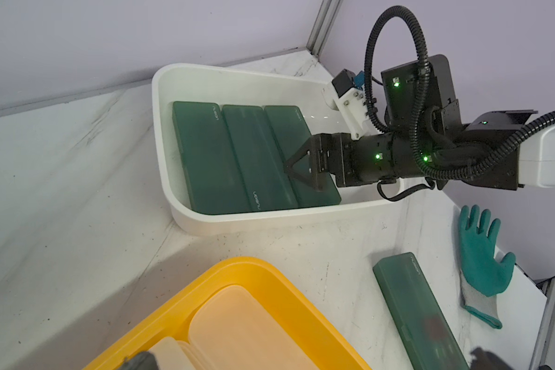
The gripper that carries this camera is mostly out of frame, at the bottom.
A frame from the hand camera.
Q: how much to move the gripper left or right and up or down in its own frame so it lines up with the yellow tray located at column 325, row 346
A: 0.6 cm right, then 20.1 cm down
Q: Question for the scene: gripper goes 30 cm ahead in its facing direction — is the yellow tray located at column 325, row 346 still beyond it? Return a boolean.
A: false
